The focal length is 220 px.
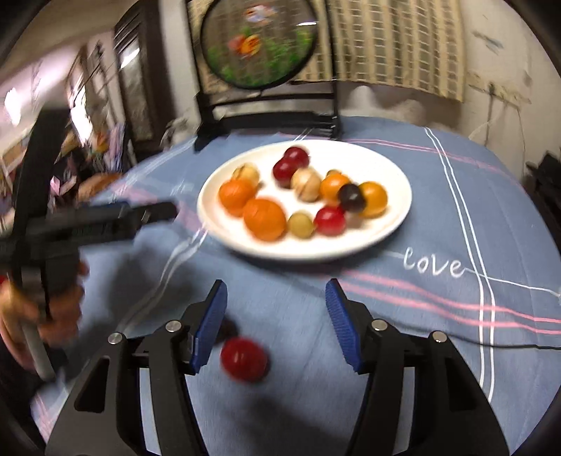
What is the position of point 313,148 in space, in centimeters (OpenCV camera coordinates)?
(5.9, -13.3, 33.6)

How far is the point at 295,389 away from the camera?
4.44 inches

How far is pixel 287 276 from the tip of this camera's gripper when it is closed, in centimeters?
5.7

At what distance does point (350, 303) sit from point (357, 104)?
3.556 feet

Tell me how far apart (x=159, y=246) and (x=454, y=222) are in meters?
0.359

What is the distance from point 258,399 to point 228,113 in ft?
4.754

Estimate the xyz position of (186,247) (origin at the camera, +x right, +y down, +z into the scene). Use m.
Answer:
(-0.104, 0.021, 0.229)

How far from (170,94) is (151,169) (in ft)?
4.238

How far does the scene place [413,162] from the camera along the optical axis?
0.300 m

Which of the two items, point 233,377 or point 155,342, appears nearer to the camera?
point 155,342

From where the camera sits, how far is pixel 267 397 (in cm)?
11.1

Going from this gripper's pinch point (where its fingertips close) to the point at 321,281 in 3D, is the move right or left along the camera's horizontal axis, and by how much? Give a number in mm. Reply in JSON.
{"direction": "right", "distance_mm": 36}

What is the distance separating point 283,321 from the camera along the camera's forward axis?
0.154 meters

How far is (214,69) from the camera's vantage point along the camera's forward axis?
411mm

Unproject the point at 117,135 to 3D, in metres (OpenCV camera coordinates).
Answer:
(-1.440, -0.835, 1.404)

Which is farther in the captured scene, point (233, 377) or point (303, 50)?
point (303, 50)

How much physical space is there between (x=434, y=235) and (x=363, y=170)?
14.0cm

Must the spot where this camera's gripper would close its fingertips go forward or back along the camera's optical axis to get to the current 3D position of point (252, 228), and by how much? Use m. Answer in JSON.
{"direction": "forward", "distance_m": 0.072}

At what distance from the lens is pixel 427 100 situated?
68.8cm

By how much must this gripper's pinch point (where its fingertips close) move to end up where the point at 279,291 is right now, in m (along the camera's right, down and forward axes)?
(0.000, 0.016, 0.045)

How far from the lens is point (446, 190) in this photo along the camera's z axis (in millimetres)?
235

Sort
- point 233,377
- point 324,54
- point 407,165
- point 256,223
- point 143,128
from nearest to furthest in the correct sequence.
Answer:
1. point 233,377
2. point 256,223
3. point 407,165
4. point 324,54
5. point 143,128

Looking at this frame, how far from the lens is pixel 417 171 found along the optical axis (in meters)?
0.280

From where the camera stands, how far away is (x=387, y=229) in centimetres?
16.5

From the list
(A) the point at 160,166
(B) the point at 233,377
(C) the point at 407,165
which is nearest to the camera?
(B) the point at 233,377

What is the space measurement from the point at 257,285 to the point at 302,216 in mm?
75

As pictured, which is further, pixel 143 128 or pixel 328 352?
pixel 143 128
